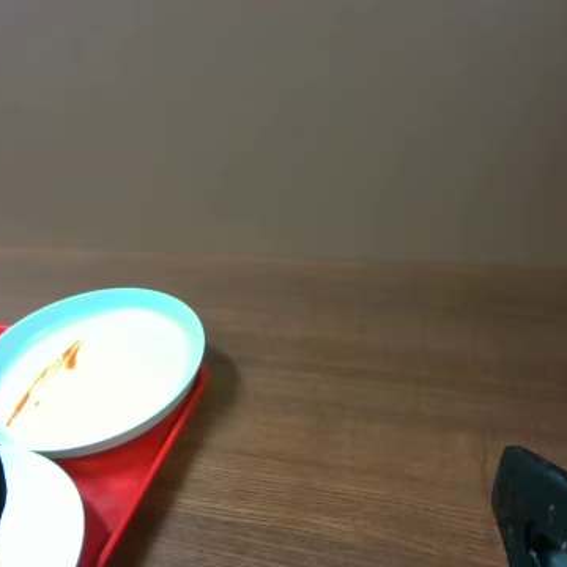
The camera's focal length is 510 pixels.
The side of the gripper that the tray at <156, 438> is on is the left.
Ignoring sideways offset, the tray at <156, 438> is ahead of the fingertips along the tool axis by 20.2 centimetres.
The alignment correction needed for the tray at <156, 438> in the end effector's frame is 6.5 centimetres left and 17.3 centimetres down.
